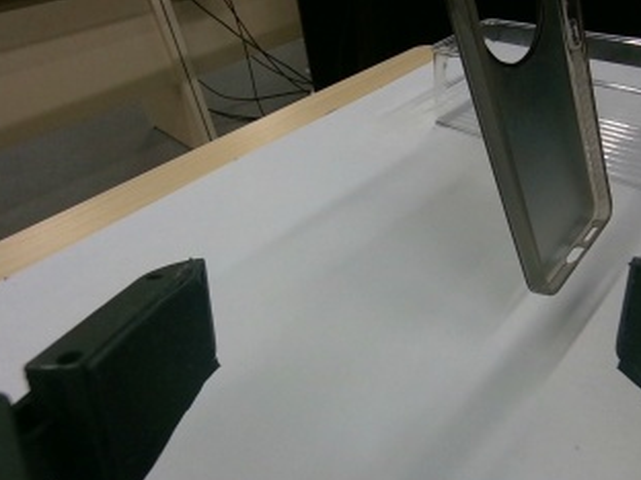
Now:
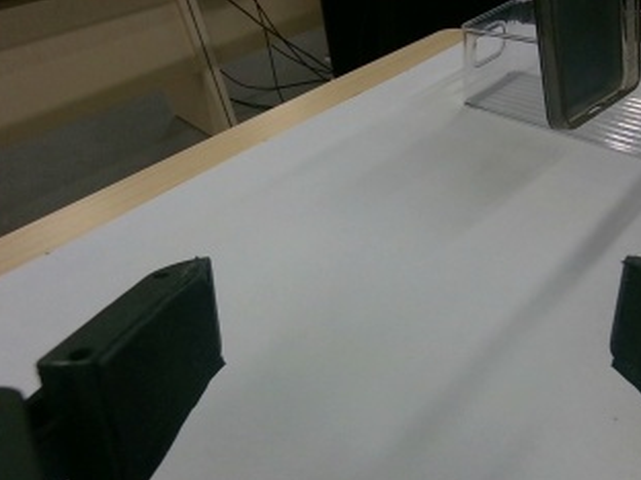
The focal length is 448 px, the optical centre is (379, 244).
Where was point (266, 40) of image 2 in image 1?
[245, 51]
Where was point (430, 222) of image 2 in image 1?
[399, 245]
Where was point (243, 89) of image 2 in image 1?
[222, 99]
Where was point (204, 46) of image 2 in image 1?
[182, 57]
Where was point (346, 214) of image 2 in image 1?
[315, 237]
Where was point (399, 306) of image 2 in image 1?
[365, 333]
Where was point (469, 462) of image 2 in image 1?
out of view
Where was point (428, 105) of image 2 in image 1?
[400, 124]
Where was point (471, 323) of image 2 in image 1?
[437, 349]
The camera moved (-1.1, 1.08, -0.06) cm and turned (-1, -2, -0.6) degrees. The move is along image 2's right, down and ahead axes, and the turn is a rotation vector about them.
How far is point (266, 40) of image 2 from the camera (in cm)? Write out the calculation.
In image 1: (245, 51)
Lens distortion: small
Corrected for the turn = (245, 51) rotated by (1, 2, 0.6) degrees = (263, 42)
Parallax in x = 263 - 266 = -3 px, too small to triangulate
Depth ~ 166.5 cm
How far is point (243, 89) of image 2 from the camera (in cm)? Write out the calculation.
In image 1: (222, 99)
Lens distortion: small
Corrected for the turn = (222, 99) rotated by (1, 2, 0.6) degrees = (240, 90)
Parallax in x = 240 - 243 = -3 px, too small to triangulate
Depth ~ 213.2 cm
